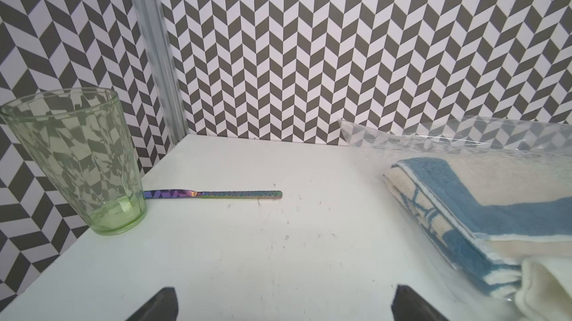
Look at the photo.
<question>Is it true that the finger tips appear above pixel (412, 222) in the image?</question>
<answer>No.</answer>
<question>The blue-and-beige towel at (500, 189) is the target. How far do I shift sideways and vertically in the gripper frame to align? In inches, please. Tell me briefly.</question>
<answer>Shift 13.2 inches to the right and 3.5 inches down.</answer>
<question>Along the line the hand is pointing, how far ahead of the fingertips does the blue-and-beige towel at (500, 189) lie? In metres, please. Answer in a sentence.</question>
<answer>The approach depth from the fingertips to the blue-and-beige towel at (500, 189) is about 0.200 metres.</answer>
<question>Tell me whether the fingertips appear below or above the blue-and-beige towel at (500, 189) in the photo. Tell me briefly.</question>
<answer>The fingertips appear below the blue-and-beige towel at (500, 189) in the photo.</answer>
